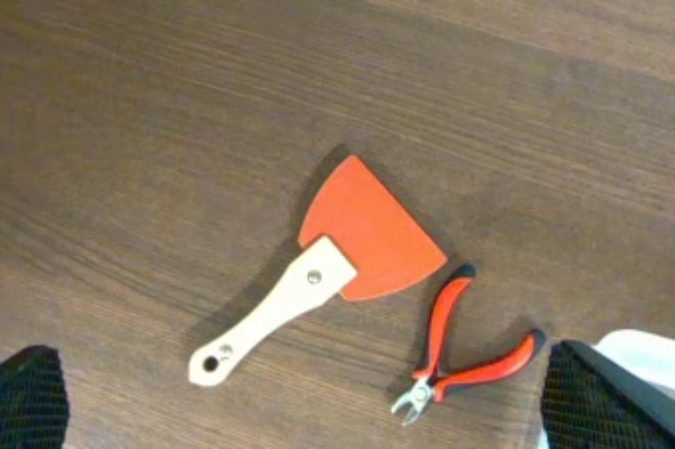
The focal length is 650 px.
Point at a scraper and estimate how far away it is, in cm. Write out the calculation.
Position in the image: (372, 254)
Opposite edges: (202, 384), (399, 206)
Span in pixels = √((399 - 202)² + (384 - 206)²) = 266 px
True span ≈ 17.9 cm
Distance from the camera = focal length × true span / span in pixels = 650 × 17.9 / 266 = 43.7 cm
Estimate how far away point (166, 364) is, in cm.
44.2
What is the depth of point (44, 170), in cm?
48.8
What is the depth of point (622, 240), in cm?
45.3
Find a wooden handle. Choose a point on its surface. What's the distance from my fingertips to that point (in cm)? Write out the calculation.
Where the fingertips would meet: at (304, 379), depth ≈ 9.5 cm
Wooden handle: at (318, 274), depth ≈ 44.2 cm
Ahead = object depth - fingertip depth = 44.2 - 9.5 = 34.7 cm
Right of the fingertips ≈ 0.6 cm
Down from the fingertips ≈ 5.1 cm
Distance = √(ahead² + right² + down²) = √(34.7² + 0.6² + 5.1²) = 35.1 cm
